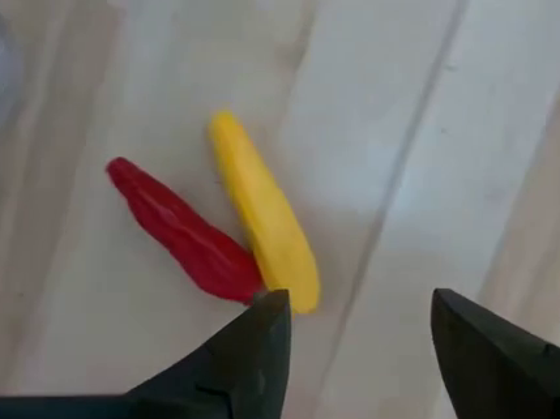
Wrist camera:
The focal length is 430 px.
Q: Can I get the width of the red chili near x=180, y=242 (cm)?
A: About 1.4cm.
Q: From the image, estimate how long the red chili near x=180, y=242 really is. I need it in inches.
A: Roughly 2.1in.
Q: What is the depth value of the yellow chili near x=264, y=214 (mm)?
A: About 124mm.
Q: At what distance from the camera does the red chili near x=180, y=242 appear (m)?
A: Approximately 0.123m.
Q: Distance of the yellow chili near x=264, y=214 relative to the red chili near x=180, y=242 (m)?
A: Estimated: 0.026m.
